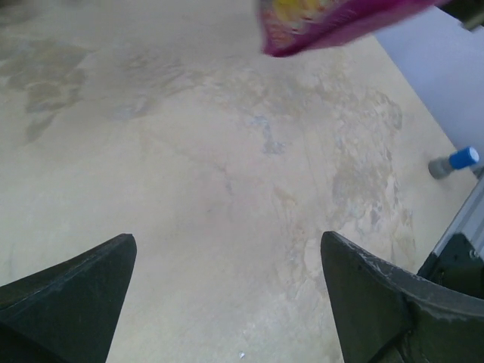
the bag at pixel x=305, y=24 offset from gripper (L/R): Right 4.3 centimeters
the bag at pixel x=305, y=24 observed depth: 19.0 centimeters
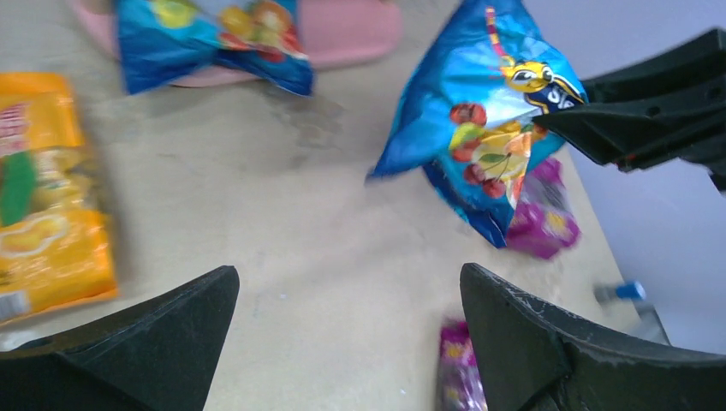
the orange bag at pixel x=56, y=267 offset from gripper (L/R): Left 18.8 centimeters
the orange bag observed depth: 22.8 centimeters
